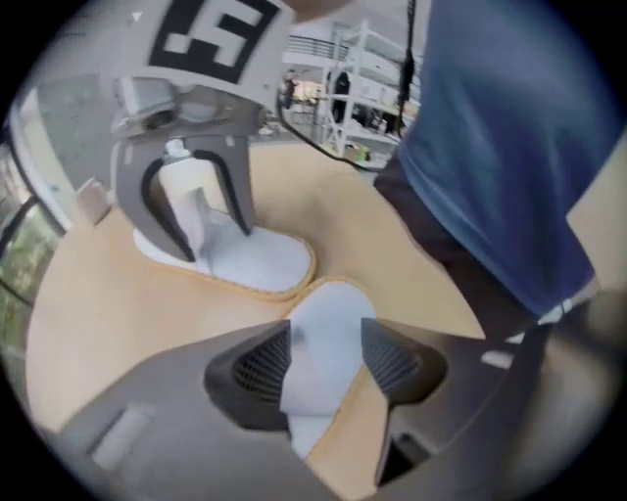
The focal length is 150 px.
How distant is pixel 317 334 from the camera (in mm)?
119

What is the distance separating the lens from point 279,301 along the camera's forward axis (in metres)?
0.124

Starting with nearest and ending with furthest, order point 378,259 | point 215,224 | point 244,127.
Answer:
point 244,127, point 215,224, point 378,259

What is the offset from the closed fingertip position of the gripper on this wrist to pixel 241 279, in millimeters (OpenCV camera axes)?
(-80, -23, 16)

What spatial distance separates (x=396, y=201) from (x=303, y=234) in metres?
0.189

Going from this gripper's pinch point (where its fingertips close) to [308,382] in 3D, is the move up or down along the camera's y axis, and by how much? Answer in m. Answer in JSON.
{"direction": "down", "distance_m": 0.061}

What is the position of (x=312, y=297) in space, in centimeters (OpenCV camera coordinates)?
(-0.6, 4.8, 13.3)

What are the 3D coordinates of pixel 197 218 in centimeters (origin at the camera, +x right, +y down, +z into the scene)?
(-12.2, -2.9, 12.2)

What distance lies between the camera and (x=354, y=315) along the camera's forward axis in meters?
0.130

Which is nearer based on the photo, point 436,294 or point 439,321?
point 439,321

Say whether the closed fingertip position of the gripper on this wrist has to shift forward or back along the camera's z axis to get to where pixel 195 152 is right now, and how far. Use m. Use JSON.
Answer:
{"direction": "back", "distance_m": 0.038}

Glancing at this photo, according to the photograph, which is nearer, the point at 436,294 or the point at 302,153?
the point at 436,294

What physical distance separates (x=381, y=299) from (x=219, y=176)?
0.187 metres

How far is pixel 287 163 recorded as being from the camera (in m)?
0.315

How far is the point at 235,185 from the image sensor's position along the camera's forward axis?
0.107m

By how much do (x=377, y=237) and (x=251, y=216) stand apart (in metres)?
0.159

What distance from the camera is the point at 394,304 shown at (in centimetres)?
13.5

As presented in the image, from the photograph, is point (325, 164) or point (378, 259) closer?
point (378, 259)

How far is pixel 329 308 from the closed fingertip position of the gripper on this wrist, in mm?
22

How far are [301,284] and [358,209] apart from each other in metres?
0.158

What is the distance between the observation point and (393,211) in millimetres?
244

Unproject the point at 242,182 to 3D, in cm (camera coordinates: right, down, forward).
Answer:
(-6.4, -5.5, 11.0)

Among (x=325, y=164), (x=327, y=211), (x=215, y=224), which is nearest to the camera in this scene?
(x=215, y=224)

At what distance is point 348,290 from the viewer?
0.139m

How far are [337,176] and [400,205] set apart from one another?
0.145 m

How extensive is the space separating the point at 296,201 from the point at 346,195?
0.092 metres

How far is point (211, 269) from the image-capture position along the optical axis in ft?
0.412
